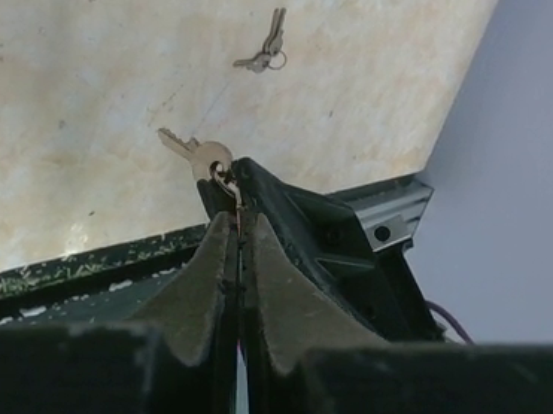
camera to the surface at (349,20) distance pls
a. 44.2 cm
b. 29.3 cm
a.
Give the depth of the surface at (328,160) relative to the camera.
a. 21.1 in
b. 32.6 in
a.
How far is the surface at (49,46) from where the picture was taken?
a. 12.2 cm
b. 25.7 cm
b.
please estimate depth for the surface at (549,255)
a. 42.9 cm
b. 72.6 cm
b.
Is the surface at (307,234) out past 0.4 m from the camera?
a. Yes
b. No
b.
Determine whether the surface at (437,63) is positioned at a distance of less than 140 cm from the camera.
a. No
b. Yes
b.
